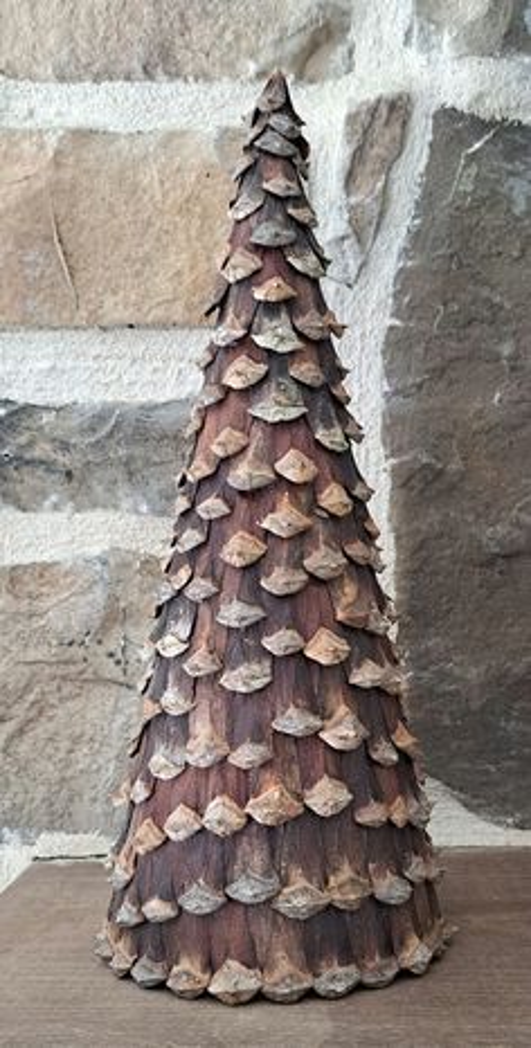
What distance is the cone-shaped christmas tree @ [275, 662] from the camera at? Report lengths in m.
Estimated at 0.769 m.

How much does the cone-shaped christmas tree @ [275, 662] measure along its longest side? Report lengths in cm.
Roughly 35.0 cm at its longest.

